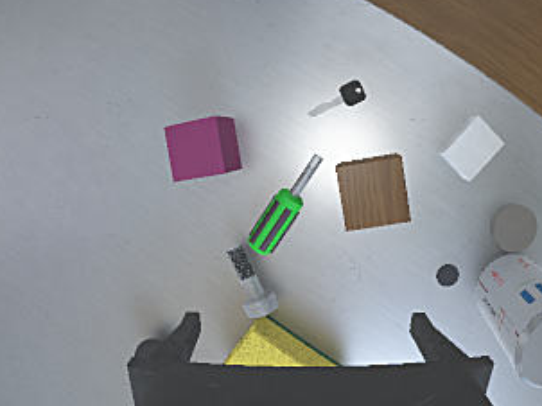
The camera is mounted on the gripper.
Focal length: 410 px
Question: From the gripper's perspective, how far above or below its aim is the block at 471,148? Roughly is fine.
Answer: Moving 6 cm up aligns it.

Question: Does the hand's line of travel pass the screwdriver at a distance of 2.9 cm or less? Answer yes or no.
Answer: Yes

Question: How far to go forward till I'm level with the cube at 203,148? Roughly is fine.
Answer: 17 cm or so.

